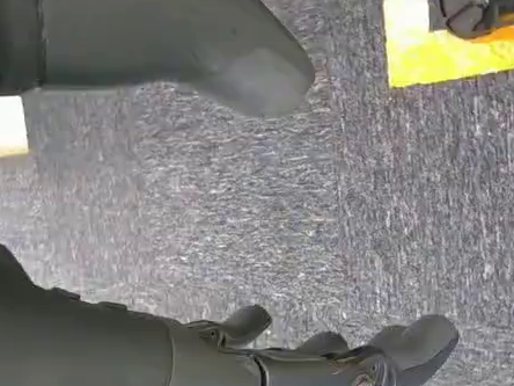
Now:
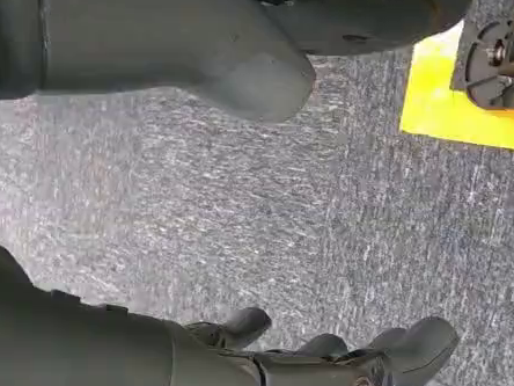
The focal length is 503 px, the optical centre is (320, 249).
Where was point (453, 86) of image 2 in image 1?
[432, 27]
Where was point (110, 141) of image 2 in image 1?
[114, 189]
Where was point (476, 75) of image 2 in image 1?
[452, 7]
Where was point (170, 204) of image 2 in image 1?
[185, 231]
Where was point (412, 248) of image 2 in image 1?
[432, 200]
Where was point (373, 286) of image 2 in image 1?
[403, 250]
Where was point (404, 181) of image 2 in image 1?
[407, 136]
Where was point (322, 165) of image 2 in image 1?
[322, 145]
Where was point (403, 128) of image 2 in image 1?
[393, 84]
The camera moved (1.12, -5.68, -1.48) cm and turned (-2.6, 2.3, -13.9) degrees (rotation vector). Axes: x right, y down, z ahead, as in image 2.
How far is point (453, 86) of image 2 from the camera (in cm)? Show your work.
Same point in image 1: (432, 27)
Lens distortion: small
Without the rotation = (432, 27) rotated by (2.6, -2.3, 13.9) degrees = (466, 33)
Disparity in y = 33 − 86 = -53 px
Pixels from centre = 33 − 249 = -216 px
Depth = (focal length × move down − pixels from centre × move ahead) / disparity = (503 × (-5.68) − (-216) × (-1.48)) / (-53) = (-2857.04 − 319.68) / (-53) = -3176.72 / (-53) = 59.9 cm
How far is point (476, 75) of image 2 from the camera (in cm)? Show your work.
Same point in image 1: (452, 7)
Lens distortion: small
Without the rotation = (452, 7) rotated by (2.6, -2.3, 13.9) degrees = (491, 19)
Disparity in y = 19 − 75 = -56 px
Pixels from centre = 19 − 249 = -230 px
Depth = (focal length × move down − pixels from centre × move ahead) / disparity = (503 × (-5.68) − (-230) × (-1.48)) / (-56) = (-2857.04 − 340.4) / (-56) = -3197.44 / (-56) = 57.1 cm
